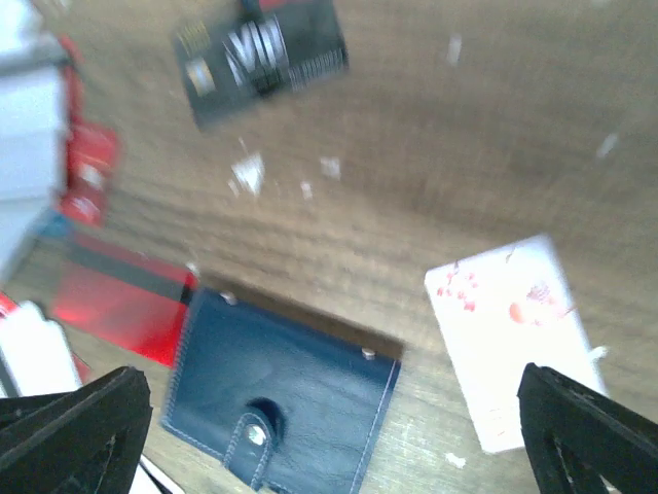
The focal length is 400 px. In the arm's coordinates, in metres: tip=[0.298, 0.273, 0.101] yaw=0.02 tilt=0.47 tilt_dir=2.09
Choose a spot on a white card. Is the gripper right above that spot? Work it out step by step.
White card: pixel (509, 350)
Going straight down, the gripper lands at: (381, 314)
Offset right in the image ≈ 0.056 m
Offset up in the image ≈ -0.013 m
Image right, in the arm's axes = (cos(yaw), sin(yaw)) = (cos(0.02), sin(0.02)) = (1.000, 0.020)
Image up, in the arm's axes = (-sin(yaw), cos(yaw)) = (-0.020, 1.000)
Move = offset right × image right + offset up × image up = 0.056 × (1.000, 0.020) + (-0.013) × (-0.020, 1.000) = (0.056, -0.012) m
Goal = tip + move = (0.298, 0.273) + (0.056, -0.012) = (0.354, 0.261) m
Length of the move = √(0.056² + (-0.012)²) = 0.057 m
Lined up (within 0.02 m)? 0.057 ≥ 0.02, so no
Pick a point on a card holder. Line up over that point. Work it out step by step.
Card holder: pixel (283, 407)
Going straight down, the gripper lands at: (381, 314)
Offset right in the image ≈ -0.043 m
Offset up in the image ≈ -0.041 m
Image right, in the arm's axes = (cos(yaw), sin(yaw)) = (cos(0.02), sin(0.02)) = (1.000, 0.020)
Image up, in the arm's axes = (-sin(yaw), cos(yaw)) = (-0.020, 1.000)
Move = offset right × image right + offset up × image up = -0.043 × (1.000, 0.020) + (-0.041) × (-0.020, 1.000) = (-0.042, -0.042) m
Goal = tip + move = (0.298, 0.273) + (-0.042, -0.042) = (0.256, 0.231) m
Length of the move = √((-0.042)² + (-0.042)²) = 0.059 m
Lined up before moving (within 0.02 m)? 0.059 ≥ 0.02, so no
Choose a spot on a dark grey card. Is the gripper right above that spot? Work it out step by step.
Dark grey card: pixel (262, 51)
Going straight down, the gripper lands at: (381, 314)
Offset right in the image ≈ -0.058 m
Offset up in the image ≈ 0.127 m
Image right, in the arm's axes = (cos(yaw), sin(yaw)) = (cos(0.02), sin(0.02)) = (1.000, 0.020)
Image up, in the arm's axes = (-sin(yaw), cos(yaw)) = (-0.020, 1.000)
Move = offset right × image right + offset up × image up = -0.058 × (1.000, 0.020) + 0.127 × (-0.020, 1.000) = (-0.061, 0.126) m
Goal = tip + move = (0.298, 0.273) + (-0.061, 0.126) = (0.237, 0.399) m
Length of the move = √((-0.061)² + 0.126²) = 0.140 m
Lined up (within 0.02 m)? 0.140 ≥ 0.02, so no
